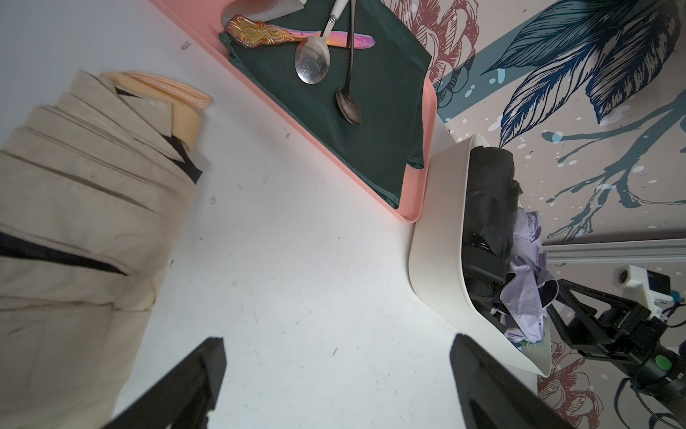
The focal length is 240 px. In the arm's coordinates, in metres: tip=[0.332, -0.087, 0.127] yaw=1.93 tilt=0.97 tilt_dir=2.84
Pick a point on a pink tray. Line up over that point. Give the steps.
Pink tray: pixel (196, 15)
Spot straight below the gripper: (235, 312)
Error right in the image ≈ -0.053 m
Error up in the image ≈ 0.214 m
Image right, in the arm's axes = (cos(yaw), sin(yaw)) = (cos(1.93), sin(1.93)) = (-0.352, 0.936)
Image up, in the arm's axes = (-sin(yaw), cos(yaw)) = (-0.936, -0.352)
Move = error right × image right + error up × image up = -0.053 × (-0.352, 0.936) + 0.214 × (-0.936, -0.352) = (-0.182, -0.125) m
Target = tip + move = (0.332, -0.087) + (-0.182, -0.125) = (0.150, -0.212) m
Distance to move = √((-0.182)² + (-0.125)²) = 0.221 m
Lined up to begin with (within 0.02 m)? 0.221 ≥ 0.02, so no
